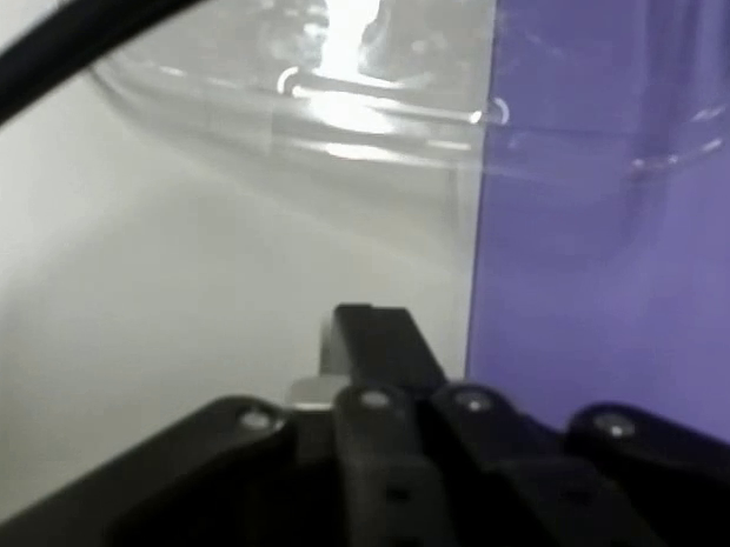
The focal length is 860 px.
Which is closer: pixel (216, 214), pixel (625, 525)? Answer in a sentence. For pixel (216, 214) versus pixel (625, 525), closer to the camera is pixel (625, 525).
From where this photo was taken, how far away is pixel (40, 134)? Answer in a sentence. The photo places pixel (40, 134) at a depth of 6.3 inches.
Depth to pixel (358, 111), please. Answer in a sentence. Pixel (358, 111) sits 7.3 inches from the camera.
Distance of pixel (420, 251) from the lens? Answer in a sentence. The z-distance from the camera to pixel (420, 251) is 7.4 inches.
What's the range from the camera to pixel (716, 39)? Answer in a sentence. In camera coordinates, pixel (716, 39) has a depth of 8.7 inches.
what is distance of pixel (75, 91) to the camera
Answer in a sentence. Pixel (75, 91) has a depth from the camera of 6.4 inches.
